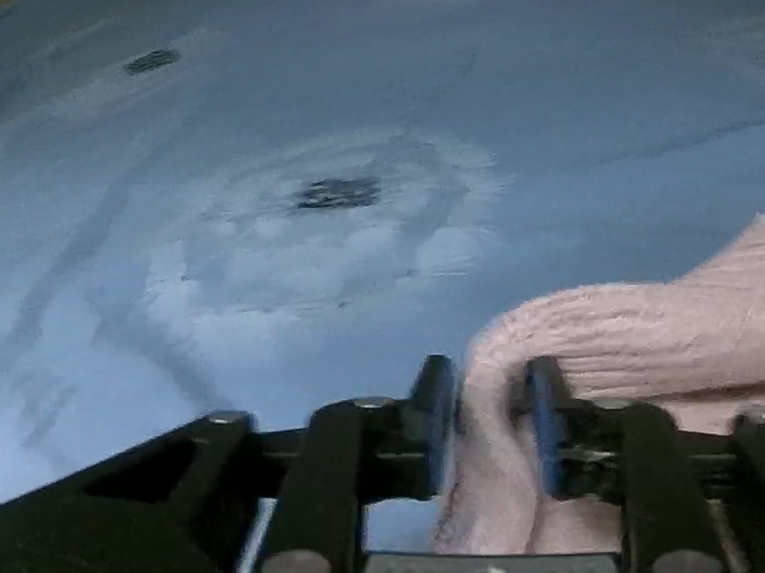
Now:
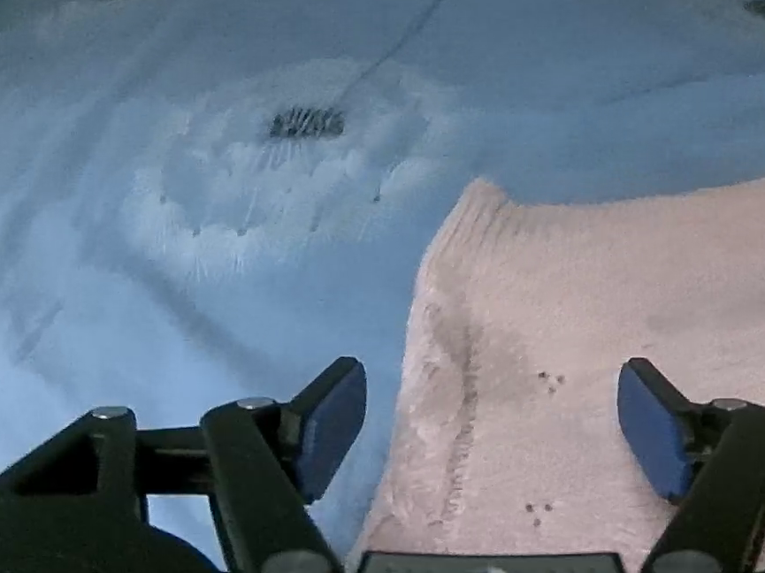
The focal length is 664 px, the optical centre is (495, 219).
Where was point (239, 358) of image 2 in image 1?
hidden
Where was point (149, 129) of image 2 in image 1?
[172, 204]
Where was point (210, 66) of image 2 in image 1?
[236, 139]
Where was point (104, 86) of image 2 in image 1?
[128, 161]
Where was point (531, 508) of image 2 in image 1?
out of view
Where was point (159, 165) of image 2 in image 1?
[181, 242]
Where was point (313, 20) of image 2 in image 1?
[342, 88]
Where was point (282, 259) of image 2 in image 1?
[308, 340]
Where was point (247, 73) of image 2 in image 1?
[274, 145]
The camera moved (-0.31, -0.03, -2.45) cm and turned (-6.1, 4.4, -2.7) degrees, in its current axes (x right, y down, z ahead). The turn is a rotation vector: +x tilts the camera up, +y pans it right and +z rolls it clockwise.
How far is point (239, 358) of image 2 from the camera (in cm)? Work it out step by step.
Same point in image 1: hidden, so can't triangulate
Depth by eye ≈ 22.2 cm
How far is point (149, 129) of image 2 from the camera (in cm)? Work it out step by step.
Same point in image 1: (172, 204)
Lens distortion: too large to triangulate
Depth by eye ≈ 33.9 cm
